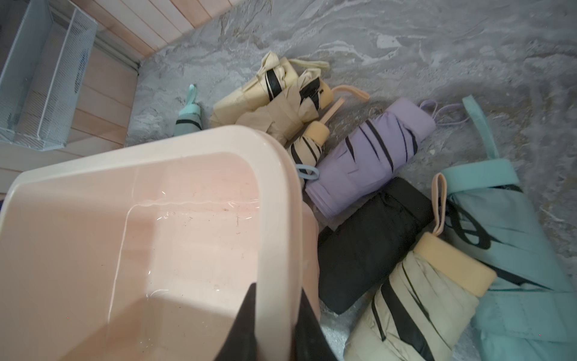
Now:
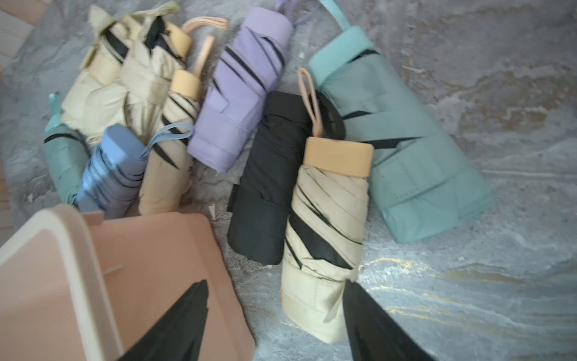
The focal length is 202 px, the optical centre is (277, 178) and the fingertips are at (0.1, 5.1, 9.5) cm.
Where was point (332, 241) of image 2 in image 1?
[427, 336]
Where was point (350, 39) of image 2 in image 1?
[497, 168]
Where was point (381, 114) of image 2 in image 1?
[511, 248]
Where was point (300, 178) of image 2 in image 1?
[407, 264]
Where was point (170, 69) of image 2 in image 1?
[308, 116]
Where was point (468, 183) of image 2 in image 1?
out of view
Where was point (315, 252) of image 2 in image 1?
[405, 335]
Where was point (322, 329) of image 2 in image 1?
out of view
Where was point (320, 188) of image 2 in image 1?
[428, 283]
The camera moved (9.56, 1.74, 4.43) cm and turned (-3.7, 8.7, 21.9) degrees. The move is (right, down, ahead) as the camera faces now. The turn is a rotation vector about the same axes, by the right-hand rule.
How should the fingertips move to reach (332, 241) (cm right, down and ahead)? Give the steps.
Match in image 1: (427, 336)
Lens distortion: small
With the camera's turn undone = (427, 336) rotated by (3.7, -8.7, -21.9) degrees = (418, 250)
Disparity in x = 418 - 332 = 86 px
Pixels from centre = 418 - 277 = 141 px
Depth = (focal length × move right - pixels from centre × move ahead) / disparity = (202 × 9.56 - 141 × 4.43) / 86 = (1931.12 - 624.63) / 86 = 1306.49 / 86 = 15.2 cm
Right of the camera ≈ 4.2 cm
Down from the camera ≈ 4.5 cm
From the fingertips = (right, down, depth) - fingertips = (4.2, 4.5, 15.2) - (0.1, 5.1, 9.5) = (4.1, -0.6, 5.7) cm
Between the fingers? no
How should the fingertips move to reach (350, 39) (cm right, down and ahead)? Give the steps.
Match in image 1: (497, 168)
Lens distortion: small
With the camera's turn undone = (497, 168) rotated by (3.7, -8.7, -21.9) degrees = (424, 90)
Disparity in x = 424 - 350 = 74 px
Pixels from centre = 424 - 277 = 147 px
Depth = (focal length × move right - pixels from centre × move ahead) / disparity = (202 × 9.56 - 147 × 4.43) / 74 = (1931.12 - 651.21) / 74 = 1279.91 / 74 = 17.3 cm
Right of the camera ≈ 6.3 cm
Down from the camera ≈ -11.1 cm
From the fingertips = (right, down, depth) - fingertips = (6.3, -11.1, 17.3) - (0.1, 5.1, 9.5) = (6.2, -16.2, 7.8) cm
Between the fingers? no
